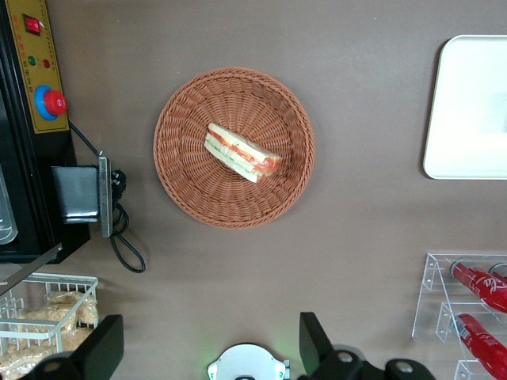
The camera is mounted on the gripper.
(1) Scanned at equal distance, which of the sandwich or the basket near (189, 195) would fill more pixels of a time-of-flight sensor's image?
a. the sandwich
b. the basket
Solution: b
(2) If someone subtracted the length of the basket near (189, 195) from the length of the sandwich and got a negative number, did they make an error?
a. yes
b. no
Solution: b
